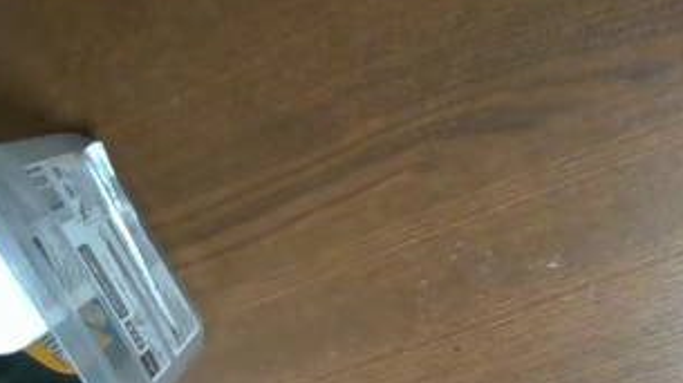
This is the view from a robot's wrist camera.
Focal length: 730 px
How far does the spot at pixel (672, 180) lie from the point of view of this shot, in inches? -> 11.3 in
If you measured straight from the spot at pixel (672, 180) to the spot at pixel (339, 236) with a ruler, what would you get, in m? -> 0.141 m
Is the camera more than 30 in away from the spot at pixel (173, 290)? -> No
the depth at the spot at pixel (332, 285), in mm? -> 324 mm
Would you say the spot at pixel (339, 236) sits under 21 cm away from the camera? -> No
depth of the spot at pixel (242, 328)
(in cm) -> 33.6 cm
